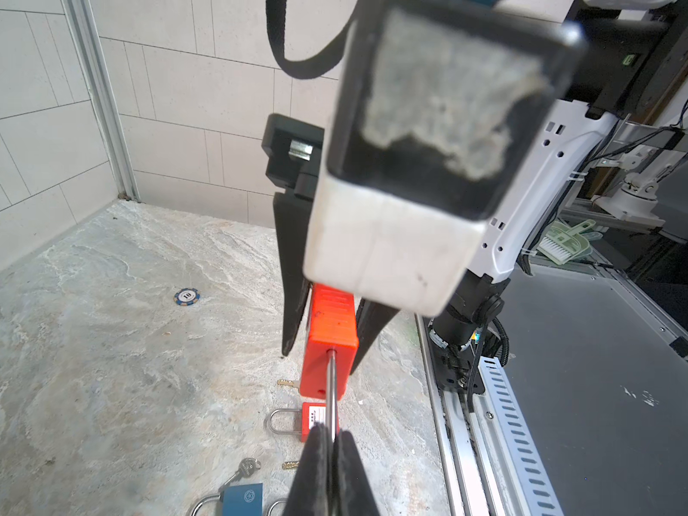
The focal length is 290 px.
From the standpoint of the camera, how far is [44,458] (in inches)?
10.75

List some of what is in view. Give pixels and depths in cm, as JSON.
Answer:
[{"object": "red padlock", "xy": [330, 340], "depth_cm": 11.1}]

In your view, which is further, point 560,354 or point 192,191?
point 192,191

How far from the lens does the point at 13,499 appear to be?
244 millimetres

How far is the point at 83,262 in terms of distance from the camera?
50.1 cm

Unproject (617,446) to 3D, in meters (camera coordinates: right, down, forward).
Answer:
(0.379, 0.246, 0.417)

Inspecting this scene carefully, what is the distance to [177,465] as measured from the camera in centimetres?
29.4

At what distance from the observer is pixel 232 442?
0.322 m

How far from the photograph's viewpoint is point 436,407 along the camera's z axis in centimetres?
41.2

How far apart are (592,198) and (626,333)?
69.2cm

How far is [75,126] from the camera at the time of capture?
57.3 cm

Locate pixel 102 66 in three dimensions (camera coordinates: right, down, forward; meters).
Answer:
(-0.510, -0.378, 0.591)

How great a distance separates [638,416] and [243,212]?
2.801ft

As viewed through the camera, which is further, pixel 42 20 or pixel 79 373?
pixel 42 20

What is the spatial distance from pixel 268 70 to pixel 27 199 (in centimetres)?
51.1

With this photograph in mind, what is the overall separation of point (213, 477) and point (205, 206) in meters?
0.629

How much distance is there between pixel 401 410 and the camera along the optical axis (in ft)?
1.310
